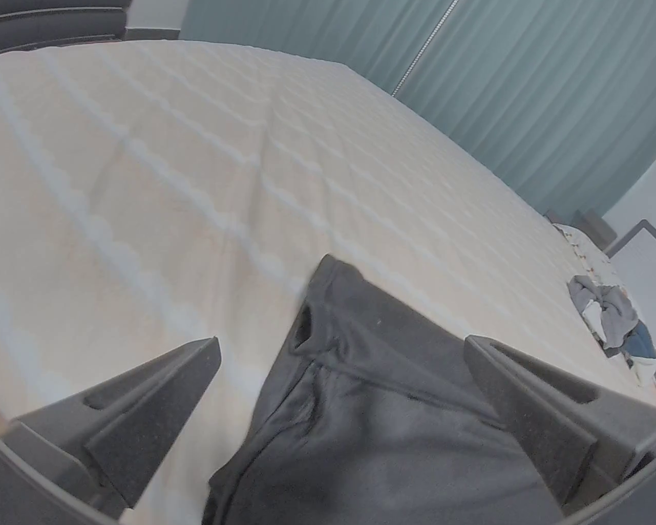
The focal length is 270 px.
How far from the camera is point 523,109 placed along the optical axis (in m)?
1.111

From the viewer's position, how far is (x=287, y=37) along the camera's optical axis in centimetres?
123.5

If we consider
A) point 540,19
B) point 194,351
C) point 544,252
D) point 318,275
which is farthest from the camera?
point 540,19

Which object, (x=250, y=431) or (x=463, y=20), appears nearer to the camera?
(x=250, y=431)

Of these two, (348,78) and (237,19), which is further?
(237,19)

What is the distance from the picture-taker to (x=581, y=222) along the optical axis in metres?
1.369

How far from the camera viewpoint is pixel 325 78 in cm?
68.9

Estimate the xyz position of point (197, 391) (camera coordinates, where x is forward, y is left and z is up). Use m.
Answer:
(0.086, 0.045, -0.046)

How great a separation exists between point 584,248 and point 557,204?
550 mm

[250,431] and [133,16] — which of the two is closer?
[250,431]

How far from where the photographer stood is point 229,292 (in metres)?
0.168

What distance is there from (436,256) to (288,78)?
19.88 inches

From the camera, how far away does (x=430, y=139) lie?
83.0 centimetres

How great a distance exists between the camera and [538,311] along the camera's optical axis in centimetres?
38.7

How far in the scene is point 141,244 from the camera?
0.495ft

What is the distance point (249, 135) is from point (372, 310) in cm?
23.8

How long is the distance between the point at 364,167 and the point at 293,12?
152.0 centimetres

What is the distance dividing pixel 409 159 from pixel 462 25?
3.963ft

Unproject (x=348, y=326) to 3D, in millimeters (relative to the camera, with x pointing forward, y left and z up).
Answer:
(176, -13, -43)

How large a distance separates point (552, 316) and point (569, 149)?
1485 millimetres

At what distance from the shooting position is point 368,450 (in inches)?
5.38

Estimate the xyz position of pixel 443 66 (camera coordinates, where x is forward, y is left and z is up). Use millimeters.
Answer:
(1114, -635, 1048)

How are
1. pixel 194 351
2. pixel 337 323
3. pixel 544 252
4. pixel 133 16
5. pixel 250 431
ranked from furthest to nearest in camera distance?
pixel 133 16 → pixel 544 252 → pixel 337 323 → pixel 250 431 → pixel 194 351
